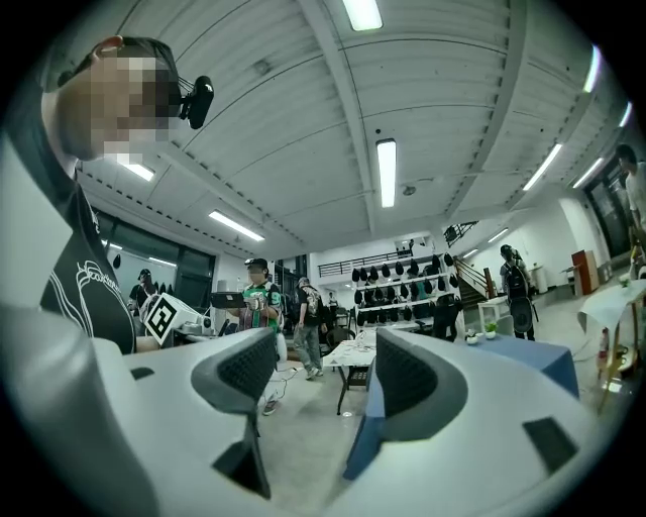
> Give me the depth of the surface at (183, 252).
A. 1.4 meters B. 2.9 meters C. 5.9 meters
B
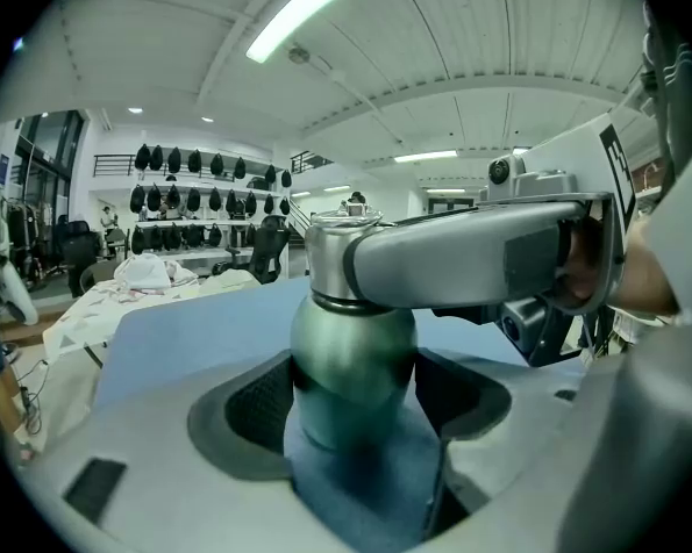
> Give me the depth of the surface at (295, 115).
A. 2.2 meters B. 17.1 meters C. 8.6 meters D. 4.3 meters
A
